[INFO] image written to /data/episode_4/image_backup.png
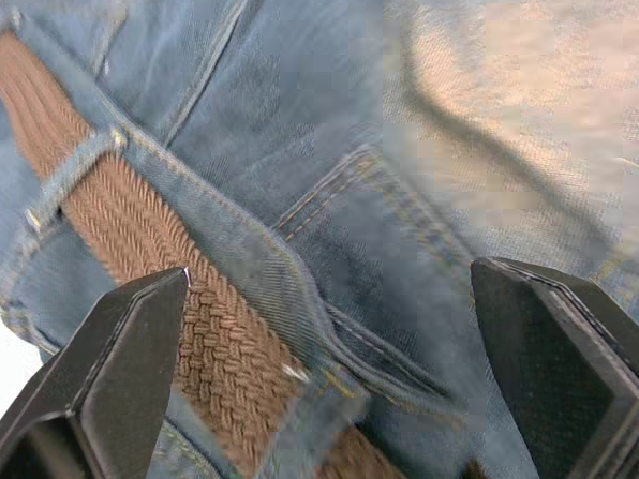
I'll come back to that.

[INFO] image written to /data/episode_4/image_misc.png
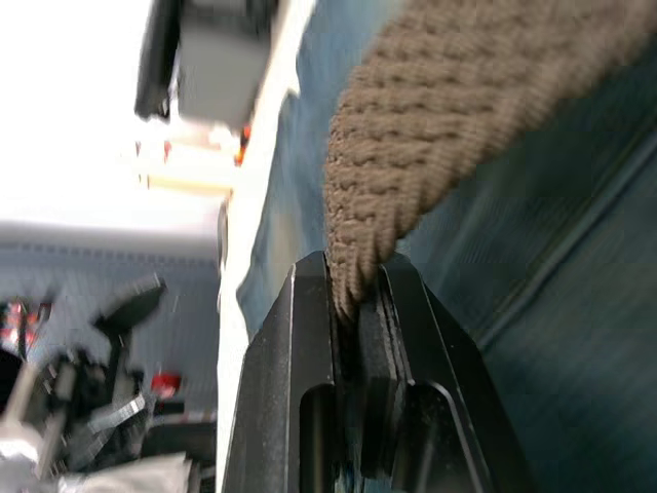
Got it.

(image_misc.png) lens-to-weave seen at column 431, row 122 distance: 6.3 centimeters
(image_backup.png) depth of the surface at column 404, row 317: 11.2 centimeters
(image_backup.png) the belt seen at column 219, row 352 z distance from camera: 10.7 centimeters
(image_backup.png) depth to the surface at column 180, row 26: 16.9 centimeters
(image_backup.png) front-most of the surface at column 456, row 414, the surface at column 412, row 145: the surface at column 456, row 414
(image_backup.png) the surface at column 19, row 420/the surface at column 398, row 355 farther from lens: the surface at column 398, row 355
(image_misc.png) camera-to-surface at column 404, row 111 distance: 6.6 centimeters
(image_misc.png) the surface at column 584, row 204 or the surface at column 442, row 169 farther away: the surface at column 584, row 204
